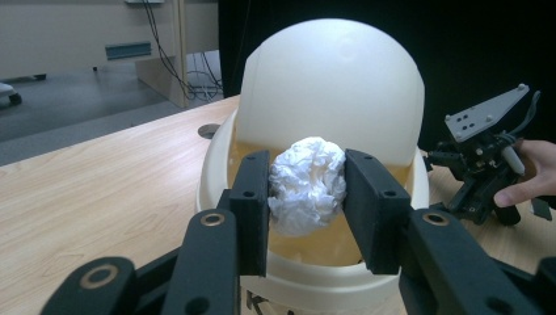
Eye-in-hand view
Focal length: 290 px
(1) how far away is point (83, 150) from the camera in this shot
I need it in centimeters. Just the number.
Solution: 38.9
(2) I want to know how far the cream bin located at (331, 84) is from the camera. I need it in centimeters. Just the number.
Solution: 13.1
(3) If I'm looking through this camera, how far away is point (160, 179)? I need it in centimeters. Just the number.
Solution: 36.4
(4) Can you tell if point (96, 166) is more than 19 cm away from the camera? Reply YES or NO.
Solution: YES
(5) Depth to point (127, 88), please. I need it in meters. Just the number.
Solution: 1.886
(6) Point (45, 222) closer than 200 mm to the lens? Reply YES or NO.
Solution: NO
